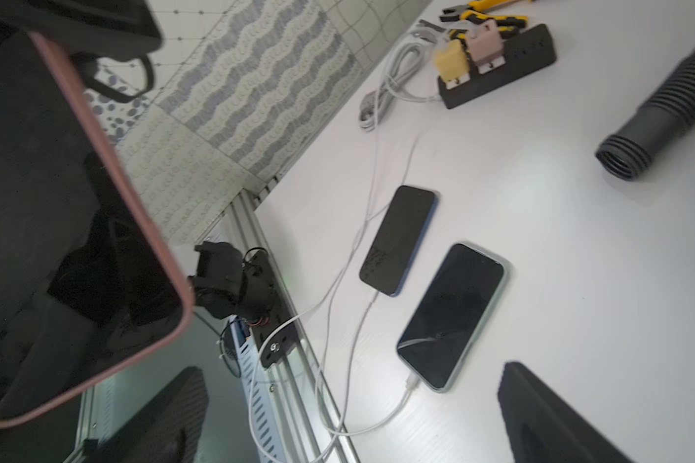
Q1. How far ahead of the fingertips, in the direction they point, is the phone at pixel [448, 317], in inches?
A1. Roughly 8.6 in.

Q2. gripper to the phone at pixel [448, 317]: go left or go right?
A2. Right.

